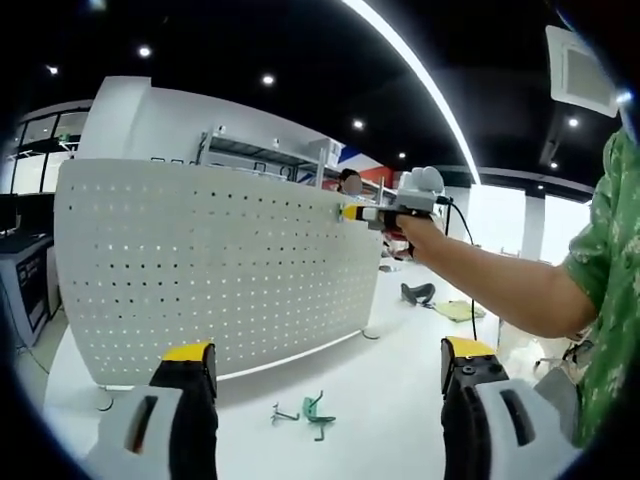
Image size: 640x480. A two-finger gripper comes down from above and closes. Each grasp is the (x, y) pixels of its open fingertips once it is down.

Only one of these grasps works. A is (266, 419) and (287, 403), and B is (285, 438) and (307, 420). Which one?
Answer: A

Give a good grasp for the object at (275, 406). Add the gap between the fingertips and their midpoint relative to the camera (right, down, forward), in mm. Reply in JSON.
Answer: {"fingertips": [[266, 419], [288, 404]], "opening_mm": 52, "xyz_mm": [-77, 273, 260]}

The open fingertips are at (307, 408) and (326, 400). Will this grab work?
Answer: Yes

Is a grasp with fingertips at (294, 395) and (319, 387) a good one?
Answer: No

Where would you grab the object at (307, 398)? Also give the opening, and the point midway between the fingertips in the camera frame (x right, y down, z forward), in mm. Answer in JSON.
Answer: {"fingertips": [[307, 422], [326, 400]], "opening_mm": 63, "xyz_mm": [-12, 275, 271]}

